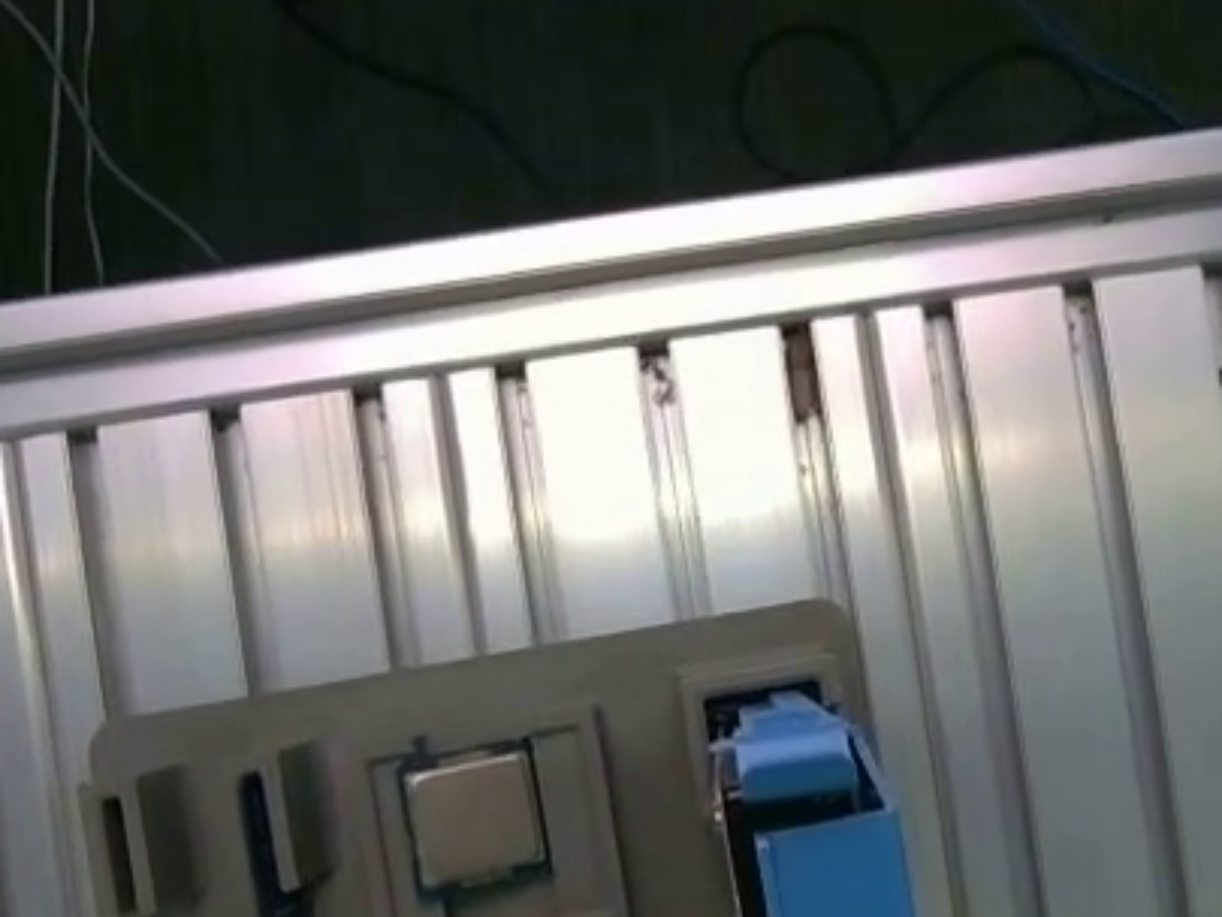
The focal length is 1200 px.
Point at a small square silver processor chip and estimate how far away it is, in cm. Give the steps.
Pixel: (472, 818)
Endpoints: (462, 754), (487, 881)
Apparent size = √((487 - 462)² + (881 - 754)²) = 129 px
Physical size ≈ 3.4 cm
Depth = focal length × physical size / apparent size = 1200 × 3.4 / 129 = 31.6 cm
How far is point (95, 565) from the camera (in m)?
0.331
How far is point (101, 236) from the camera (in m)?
1.174
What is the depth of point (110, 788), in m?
0.297
